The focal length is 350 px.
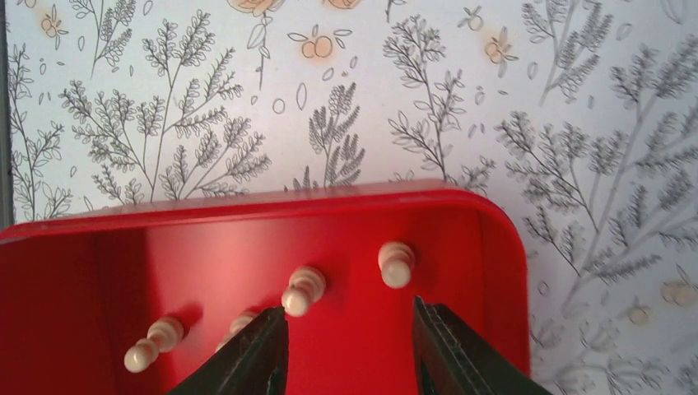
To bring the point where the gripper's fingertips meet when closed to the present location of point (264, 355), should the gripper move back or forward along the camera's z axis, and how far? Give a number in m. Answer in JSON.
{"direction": "back", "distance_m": 0.021}

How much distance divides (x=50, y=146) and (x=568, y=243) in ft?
0.811

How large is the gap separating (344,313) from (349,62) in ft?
0.370

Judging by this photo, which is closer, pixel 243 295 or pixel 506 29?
pixel 506 29

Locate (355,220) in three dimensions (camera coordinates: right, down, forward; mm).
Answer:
(2, 9, 158)

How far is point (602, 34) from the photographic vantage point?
0.142m

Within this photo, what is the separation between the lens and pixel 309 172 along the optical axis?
0.160 meters

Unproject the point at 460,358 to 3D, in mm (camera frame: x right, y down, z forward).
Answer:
(21, 30, 66)

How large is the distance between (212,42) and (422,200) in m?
0.124

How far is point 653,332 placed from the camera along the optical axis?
0.502 ft

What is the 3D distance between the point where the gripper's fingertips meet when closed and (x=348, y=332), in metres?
0.074

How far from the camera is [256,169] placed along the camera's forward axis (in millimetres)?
163

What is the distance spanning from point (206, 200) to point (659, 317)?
0.680 ft

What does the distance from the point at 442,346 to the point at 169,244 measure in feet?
0.464

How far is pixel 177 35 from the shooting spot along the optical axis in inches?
6.27

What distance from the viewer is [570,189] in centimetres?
15.0

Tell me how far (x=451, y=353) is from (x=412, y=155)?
9.9 centimetres

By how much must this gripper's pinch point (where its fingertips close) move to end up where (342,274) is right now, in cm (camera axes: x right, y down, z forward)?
(-0.5, 0.0, 6.6)

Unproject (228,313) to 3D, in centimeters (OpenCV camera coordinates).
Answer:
(-5.9, 5.4, 16.9)

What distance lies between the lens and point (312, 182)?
0.527 ft

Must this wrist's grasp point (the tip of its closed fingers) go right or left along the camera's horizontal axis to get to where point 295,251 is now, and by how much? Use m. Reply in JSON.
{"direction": "left", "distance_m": 0.027}

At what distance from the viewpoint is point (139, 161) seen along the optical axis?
6.62 inches

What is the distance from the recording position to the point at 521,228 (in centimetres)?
15.4
